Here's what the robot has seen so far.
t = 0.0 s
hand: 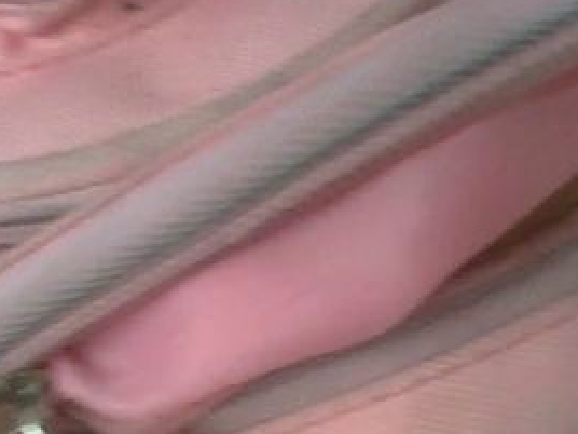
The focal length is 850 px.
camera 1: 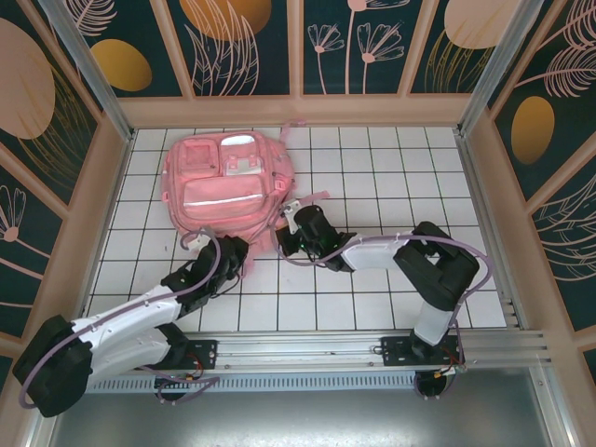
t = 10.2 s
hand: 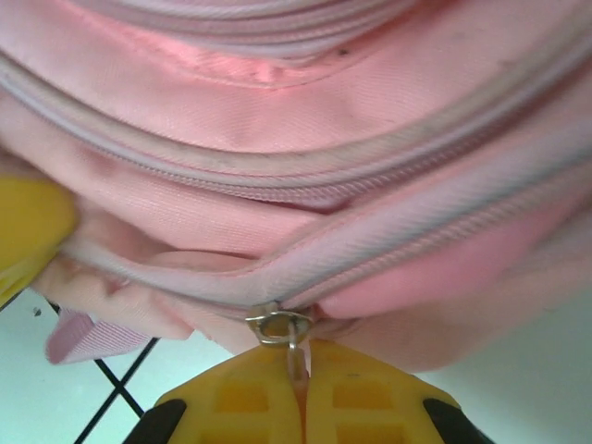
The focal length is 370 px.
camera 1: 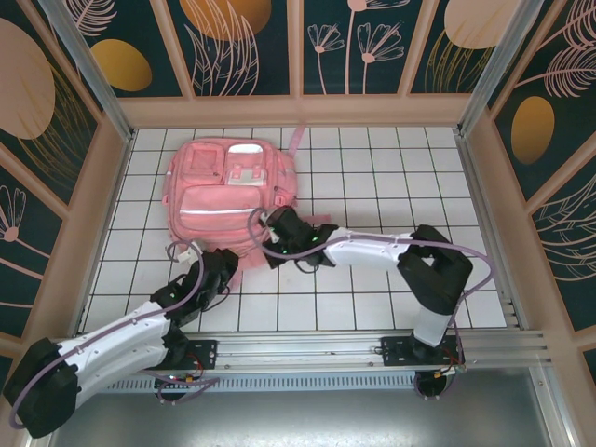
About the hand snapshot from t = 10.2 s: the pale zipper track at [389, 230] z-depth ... 8.8 centimetres
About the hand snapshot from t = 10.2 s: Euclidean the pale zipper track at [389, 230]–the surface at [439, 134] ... 2.6 centimetres
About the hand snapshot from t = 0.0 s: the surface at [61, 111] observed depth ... 10.1 centimetres
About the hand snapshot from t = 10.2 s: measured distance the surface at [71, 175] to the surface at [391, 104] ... 9.4 centimetres
